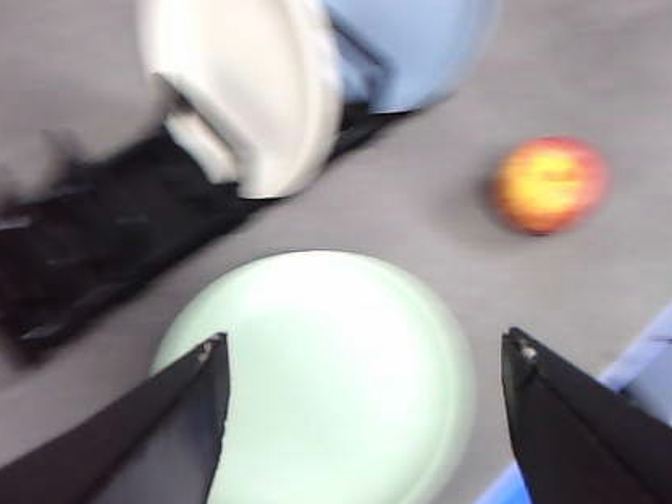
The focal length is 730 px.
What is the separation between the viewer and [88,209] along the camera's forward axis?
1.823ft

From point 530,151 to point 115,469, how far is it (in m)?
0.501

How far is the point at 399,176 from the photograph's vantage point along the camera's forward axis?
60.8cm

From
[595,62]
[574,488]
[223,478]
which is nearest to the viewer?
[574,488]

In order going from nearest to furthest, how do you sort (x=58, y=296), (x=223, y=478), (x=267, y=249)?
(x=223, y=478) → (x=58, y=296) → (x=267, y=249)

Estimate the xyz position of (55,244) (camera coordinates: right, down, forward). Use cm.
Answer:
(-20.3, -0.6, 54.4)

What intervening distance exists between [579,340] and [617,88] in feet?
0.860

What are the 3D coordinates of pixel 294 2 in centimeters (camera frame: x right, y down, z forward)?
(-2.6, -15.5, 44.8)

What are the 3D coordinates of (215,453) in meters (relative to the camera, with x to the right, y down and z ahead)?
(-0.020, 0.033, 0.124)

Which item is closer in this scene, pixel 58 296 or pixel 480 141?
pixel 58 296

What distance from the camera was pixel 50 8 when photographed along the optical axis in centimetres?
70.0

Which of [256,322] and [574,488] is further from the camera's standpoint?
[256,322]

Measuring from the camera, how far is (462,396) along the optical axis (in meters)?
0.505

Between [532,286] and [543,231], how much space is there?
43 millimetres

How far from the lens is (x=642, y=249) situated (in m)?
0.574

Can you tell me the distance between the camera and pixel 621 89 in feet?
2.163

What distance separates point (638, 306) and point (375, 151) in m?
0.244

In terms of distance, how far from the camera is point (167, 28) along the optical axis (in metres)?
0.571

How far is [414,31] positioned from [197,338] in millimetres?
296

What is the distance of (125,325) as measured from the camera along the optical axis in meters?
0.540

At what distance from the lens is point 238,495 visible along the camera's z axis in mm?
475

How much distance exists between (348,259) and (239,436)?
145 mm

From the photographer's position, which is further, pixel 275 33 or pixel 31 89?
pixel 31 89
